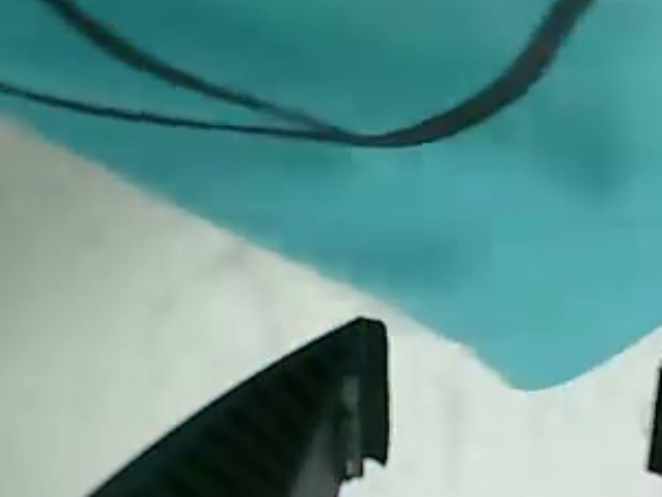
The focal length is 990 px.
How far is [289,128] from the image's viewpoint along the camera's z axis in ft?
0.642

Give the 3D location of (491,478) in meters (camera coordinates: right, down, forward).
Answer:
(0.035, 0.051, 0.217)

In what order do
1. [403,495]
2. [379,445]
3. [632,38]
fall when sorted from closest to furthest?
[379,445] < [632,38] < [403,495]

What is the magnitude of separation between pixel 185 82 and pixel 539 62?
0.226 feet

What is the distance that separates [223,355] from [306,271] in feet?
0.085

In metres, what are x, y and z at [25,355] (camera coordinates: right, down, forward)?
(-0.063, 0.022, 0.217)

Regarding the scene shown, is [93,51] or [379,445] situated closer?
[379,445]

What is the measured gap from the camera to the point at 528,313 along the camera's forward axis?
204mm

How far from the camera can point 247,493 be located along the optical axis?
0.335 feet

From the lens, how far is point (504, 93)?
0.191 m

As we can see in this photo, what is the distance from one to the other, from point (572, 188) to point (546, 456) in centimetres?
6.1

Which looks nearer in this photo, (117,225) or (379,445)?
(379,445)

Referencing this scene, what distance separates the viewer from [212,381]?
0.707 feet

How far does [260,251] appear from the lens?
205 mm

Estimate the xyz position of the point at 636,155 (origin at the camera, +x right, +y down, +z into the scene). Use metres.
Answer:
(0.060, -0.018, 0.191)

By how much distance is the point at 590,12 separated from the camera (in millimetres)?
184

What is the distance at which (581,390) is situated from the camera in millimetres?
208

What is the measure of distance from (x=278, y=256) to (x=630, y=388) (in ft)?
0.261

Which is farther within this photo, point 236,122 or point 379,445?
point 236,122

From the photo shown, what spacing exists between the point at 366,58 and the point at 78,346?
85mm

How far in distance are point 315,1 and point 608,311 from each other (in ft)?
0.284

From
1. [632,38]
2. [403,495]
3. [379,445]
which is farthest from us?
[403,495]

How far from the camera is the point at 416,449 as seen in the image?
0.710 feet
